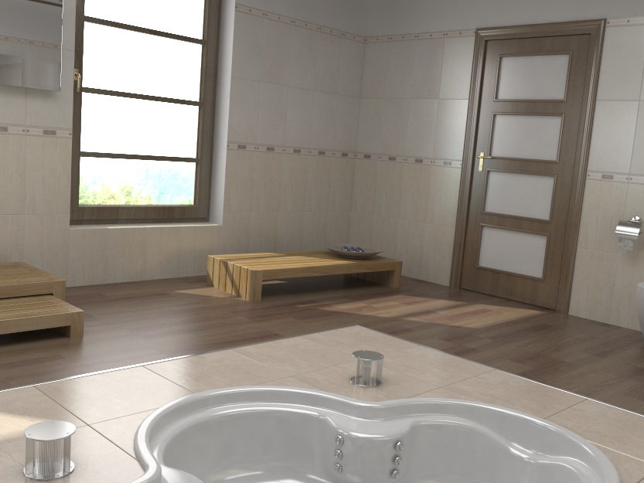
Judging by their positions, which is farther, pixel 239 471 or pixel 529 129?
pixel 529 129

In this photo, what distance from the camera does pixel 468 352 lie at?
12.7 ft

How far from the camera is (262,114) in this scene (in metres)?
5.67

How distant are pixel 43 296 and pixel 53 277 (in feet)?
0.57

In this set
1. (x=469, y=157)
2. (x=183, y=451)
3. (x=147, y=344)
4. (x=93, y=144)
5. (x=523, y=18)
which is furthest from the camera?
(x=469, y=157)

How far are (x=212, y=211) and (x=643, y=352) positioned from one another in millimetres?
3360

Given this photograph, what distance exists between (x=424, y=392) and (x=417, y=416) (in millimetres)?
202

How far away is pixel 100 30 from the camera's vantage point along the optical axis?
15.8 feet

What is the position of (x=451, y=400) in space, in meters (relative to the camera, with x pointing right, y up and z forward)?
(0.57, -0.70, 3.01)

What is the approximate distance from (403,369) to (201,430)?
112cm

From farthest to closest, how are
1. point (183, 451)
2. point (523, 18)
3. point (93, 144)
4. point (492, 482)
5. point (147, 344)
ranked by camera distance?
point (523, 18), point (93, 144), point (147, 344), point (492, 482), point (183, 451)

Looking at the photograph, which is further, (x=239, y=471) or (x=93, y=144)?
(x=93, y=144)

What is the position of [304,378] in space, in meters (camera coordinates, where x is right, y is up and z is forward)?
(-0.08, -0.64, 3.22)

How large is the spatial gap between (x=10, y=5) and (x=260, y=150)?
218cm

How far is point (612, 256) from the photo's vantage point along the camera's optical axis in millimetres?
4812

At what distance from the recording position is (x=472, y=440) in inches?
116

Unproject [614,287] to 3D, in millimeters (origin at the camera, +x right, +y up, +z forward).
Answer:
(2068, -323, 4815)

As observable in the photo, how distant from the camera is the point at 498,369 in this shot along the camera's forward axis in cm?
358

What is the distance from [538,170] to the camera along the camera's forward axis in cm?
521

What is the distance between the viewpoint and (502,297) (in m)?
5.51

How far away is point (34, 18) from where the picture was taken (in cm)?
422

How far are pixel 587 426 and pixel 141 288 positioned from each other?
10.3ft

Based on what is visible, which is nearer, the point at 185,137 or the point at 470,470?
the point at 470,470
